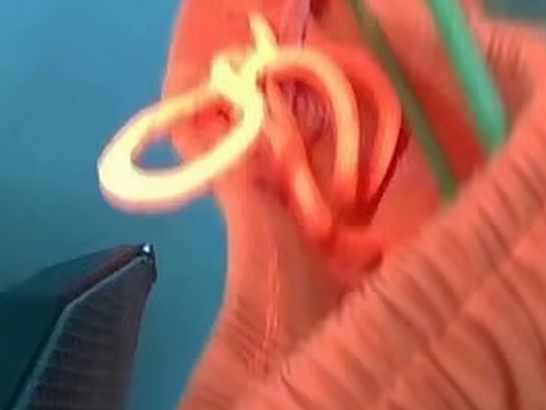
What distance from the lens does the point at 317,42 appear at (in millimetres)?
131

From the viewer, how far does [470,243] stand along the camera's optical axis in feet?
0.257

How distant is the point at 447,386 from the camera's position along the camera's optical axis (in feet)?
0.245

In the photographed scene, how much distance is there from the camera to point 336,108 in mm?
124

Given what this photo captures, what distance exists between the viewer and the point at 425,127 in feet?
0.400

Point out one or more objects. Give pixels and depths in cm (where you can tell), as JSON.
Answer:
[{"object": "looped drawstring", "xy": [234, 119]}, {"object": "gathered waistband", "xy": [513, 319], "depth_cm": 7.6}]

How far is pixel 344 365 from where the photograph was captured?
7.9 cm

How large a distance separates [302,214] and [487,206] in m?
0.046

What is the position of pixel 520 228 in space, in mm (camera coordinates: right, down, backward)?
(25, 2, -79)

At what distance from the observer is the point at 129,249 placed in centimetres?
9.9

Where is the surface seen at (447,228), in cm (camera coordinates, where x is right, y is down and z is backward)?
(1.8, 0.2, -7.9)

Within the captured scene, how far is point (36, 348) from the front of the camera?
75mm
